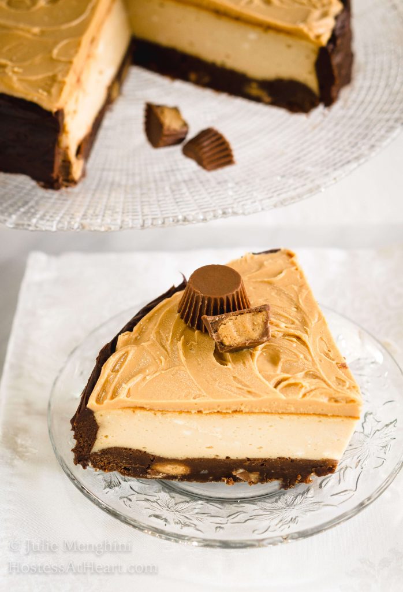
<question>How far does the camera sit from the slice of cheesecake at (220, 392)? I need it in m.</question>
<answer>about 0.413 m</answer>
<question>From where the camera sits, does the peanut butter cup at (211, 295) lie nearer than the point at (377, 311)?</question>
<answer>yep</answer>
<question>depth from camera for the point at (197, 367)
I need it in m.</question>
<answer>about 0.420 m</answer>
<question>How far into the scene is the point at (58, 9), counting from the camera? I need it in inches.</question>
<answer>about 21.8 in</answer>
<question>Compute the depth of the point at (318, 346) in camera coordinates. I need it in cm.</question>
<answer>about 43.0 cm</answer>
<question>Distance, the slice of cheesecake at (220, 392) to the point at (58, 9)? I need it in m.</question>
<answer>about 0.247 m</answer>
